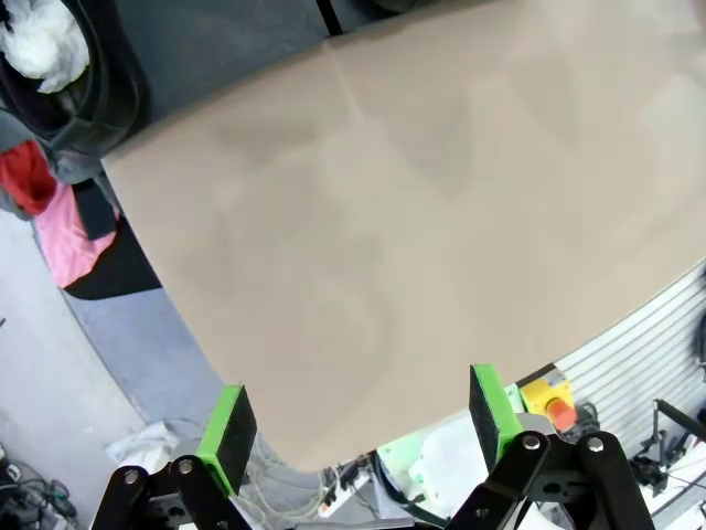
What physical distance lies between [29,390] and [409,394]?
1.914 m

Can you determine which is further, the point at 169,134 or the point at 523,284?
the point at 523,284

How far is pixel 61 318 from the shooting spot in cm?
130.0

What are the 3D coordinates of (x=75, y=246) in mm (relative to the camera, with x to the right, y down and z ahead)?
(-645, -58, 765)

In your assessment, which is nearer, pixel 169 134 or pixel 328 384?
pixel 169 134

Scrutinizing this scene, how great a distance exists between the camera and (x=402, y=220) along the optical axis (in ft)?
1.172

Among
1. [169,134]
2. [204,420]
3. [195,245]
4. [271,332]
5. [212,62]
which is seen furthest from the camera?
[204,420]

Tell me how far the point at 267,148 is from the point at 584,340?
40.6 cm

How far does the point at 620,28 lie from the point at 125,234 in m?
0.948

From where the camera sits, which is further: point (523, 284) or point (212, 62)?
point (523, 284)

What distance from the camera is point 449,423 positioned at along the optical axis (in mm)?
575

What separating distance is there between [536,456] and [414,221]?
289 millimetres

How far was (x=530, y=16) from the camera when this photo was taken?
310mm

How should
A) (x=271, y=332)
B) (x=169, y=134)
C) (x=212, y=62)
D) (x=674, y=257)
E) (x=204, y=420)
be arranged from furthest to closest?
(x=204, y=420)
(x=674, y=257)
(x=271, y=332)
(x=169, y=134)
(x=212, y=62)

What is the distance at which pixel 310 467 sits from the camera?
42.8cm

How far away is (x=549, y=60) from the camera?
0.325 m

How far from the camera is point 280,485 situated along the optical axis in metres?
1.555

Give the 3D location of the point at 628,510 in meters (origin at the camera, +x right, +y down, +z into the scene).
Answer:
(0.059, 0.052, 0.061)

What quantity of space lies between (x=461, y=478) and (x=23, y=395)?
6.497 ft

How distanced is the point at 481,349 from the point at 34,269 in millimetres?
1647

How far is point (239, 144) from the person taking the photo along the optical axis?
0.323 meters

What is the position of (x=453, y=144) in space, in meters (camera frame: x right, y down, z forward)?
(0.089, -0.115, 0.342)

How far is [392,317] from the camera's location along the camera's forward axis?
38.3 centimetres
